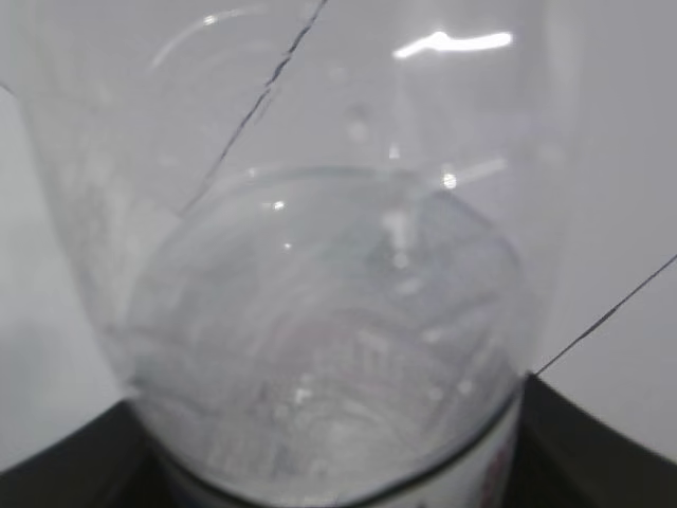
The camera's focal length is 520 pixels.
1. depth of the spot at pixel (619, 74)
438 mm from the camera.
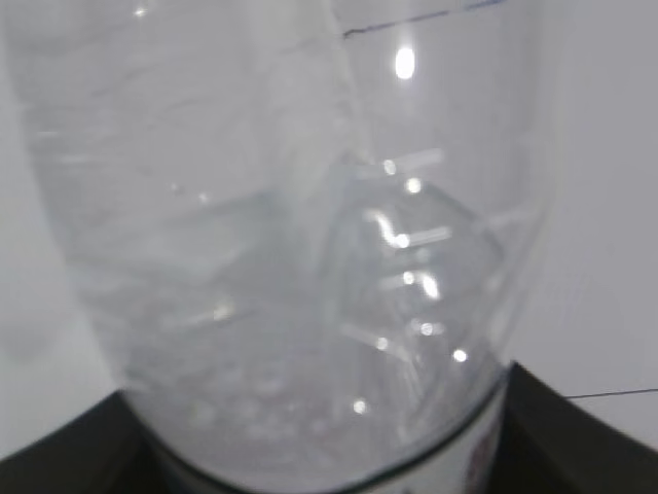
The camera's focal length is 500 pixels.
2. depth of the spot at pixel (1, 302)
305 mm from the camera.
